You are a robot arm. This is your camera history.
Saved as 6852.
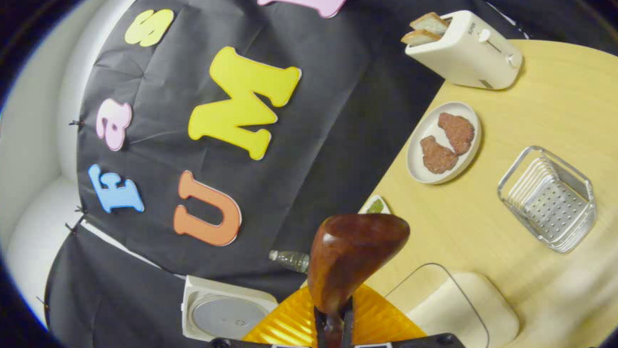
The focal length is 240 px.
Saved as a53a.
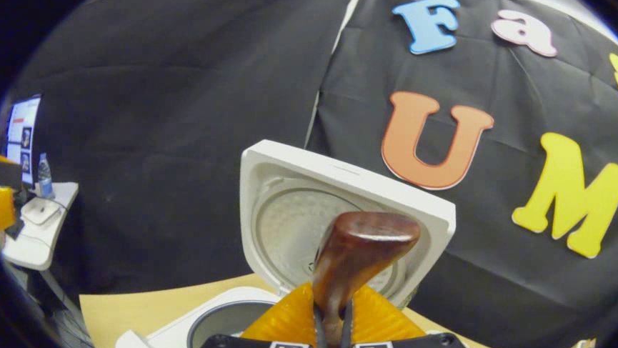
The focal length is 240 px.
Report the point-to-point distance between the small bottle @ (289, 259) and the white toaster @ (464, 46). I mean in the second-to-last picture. Around 68.5 cm.
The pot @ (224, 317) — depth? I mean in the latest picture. Around 26.0 cm.
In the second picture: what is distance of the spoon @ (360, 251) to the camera Around 7.1 cm.
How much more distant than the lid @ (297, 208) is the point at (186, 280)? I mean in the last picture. Around 79.6 cm.
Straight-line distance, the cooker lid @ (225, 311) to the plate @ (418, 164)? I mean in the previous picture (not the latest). Around 58.0 cm.
